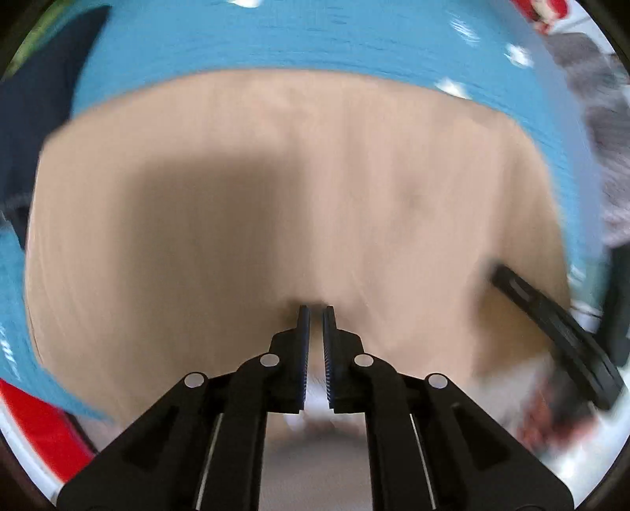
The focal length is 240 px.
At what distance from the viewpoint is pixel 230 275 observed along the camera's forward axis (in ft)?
0.42

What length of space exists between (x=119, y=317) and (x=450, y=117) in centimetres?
27.5

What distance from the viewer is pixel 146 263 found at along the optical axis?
116 millimetres

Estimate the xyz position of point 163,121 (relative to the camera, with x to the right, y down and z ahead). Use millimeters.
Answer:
(-94, -83, 111)

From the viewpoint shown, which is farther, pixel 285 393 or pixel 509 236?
pixel 509 236

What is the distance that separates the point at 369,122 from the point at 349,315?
0.400ft

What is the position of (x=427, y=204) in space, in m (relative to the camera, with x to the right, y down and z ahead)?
(0.073, -0.033, 0.145)

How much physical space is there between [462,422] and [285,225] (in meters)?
0.12

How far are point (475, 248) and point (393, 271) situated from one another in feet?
0.24

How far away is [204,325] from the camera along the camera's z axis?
125 millimetres

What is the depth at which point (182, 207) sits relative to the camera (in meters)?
0.12

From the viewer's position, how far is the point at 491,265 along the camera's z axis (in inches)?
6.10

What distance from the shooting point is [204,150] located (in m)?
0.12

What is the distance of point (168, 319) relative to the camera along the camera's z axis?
0.12m

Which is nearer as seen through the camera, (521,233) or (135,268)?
(135,268)

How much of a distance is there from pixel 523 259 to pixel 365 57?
0.22 metres

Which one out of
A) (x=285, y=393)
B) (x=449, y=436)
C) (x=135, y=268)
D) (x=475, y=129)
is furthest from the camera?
(x=475, y=129)

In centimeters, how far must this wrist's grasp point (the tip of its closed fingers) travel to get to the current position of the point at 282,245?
4.4

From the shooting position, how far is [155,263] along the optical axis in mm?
117

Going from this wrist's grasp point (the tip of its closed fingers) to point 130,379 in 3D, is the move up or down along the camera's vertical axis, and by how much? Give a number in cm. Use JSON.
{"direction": "down", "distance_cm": 5.1}

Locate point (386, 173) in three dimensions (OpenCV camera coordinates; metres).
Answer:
(0.044, -0.050, 0.140)

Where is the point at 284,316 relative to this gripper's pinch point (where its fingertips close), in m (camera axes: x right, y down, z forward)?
(-0.017, 0.000, 0.002)

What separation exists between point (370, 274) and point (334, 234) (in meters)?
0.03

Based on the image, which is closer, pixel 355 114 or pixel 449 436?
pixel 449 436

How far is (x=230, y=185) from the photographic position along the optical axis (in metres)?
0.12

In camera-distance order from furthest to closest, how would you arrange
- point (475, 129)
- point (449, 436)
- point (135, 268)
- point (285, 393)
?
point (475, 129), point (135, 268), point (285, 393), point (449, 436)

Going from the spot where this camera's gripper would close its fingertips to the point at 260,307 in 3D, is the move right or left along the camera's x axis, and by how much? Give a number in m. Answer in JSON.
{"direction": "left", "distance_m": 0.031}
